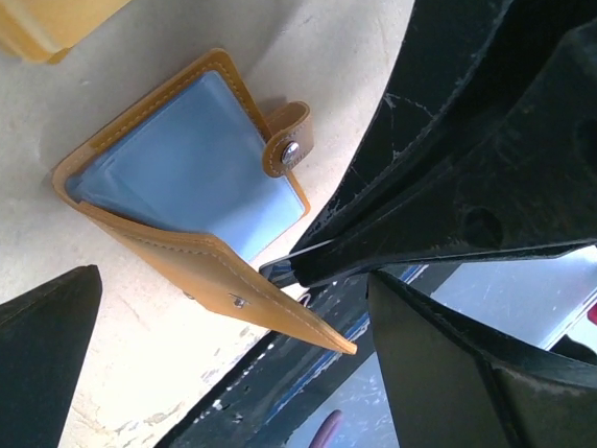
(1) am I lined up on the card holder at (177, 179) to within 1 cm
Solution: No
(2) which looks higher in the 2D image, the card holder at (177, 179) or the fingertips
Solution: The card holder at (177, 179)
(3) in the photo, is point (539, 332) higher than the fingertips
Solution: No
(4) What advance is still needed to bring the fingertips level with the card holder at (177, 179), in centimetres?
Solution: ~4.3 cm
